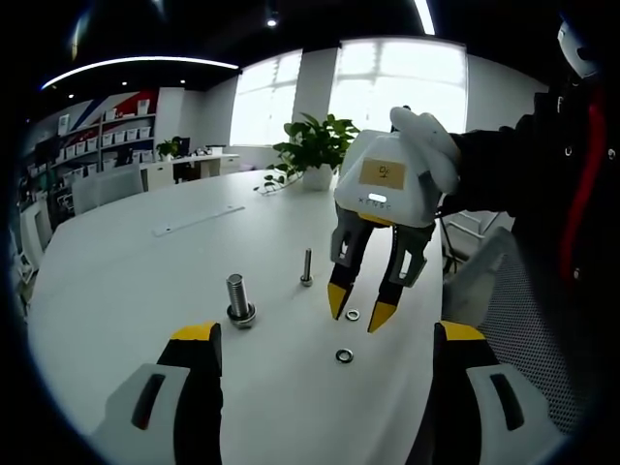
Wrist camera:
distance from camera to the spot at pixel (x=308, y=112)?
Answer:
About 276.7 cm
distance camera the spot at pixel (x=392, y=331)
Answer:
About 23.9 cm
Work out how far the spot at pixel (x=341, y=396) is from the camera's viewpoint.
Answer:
About 15.4 cm
